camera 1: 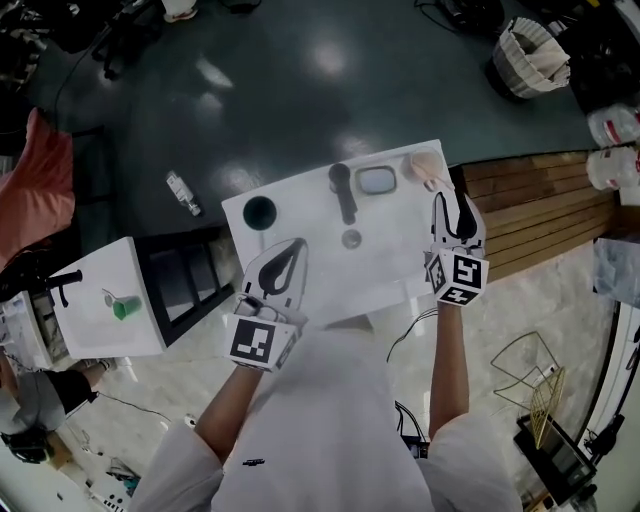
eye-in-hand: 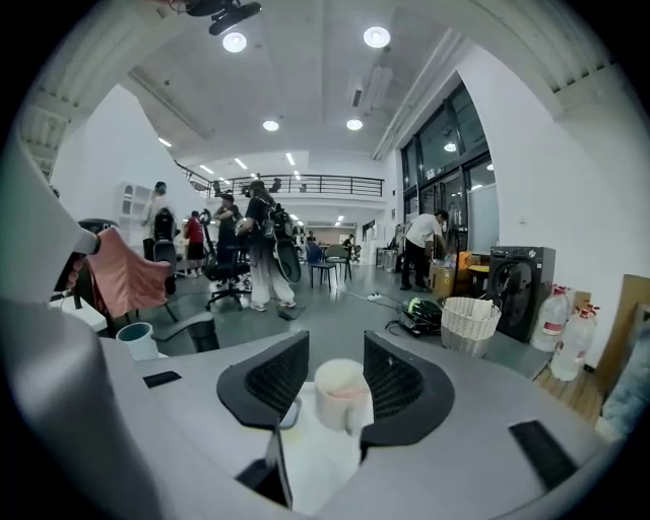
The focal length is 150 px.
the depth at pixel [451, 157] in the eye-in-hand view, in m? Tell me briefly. 2.60 meters or so.
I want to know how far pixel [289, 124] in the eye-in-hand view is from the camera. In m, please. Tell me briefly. 4.55 meters, roughly.
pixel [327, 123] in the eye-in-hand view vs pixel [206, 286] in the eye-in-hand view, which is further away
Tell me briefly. Pixel [327, 123] in the eye-in-hand view, it's more distant.
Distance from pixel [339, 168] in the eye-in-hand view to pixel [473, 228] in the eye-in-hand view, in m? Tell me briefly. Close to 5.29 meters.
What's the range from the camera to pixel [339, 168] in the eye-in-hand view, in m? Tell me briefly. That's 5.77 meters.
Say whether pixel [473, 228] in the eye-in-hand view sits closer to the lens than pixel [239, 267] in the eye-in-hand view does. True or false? False
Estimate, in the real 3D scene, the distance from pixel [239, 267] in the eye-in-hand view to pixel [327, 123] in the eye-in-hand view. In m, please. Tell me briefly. Around 5.90 meters, point to point.
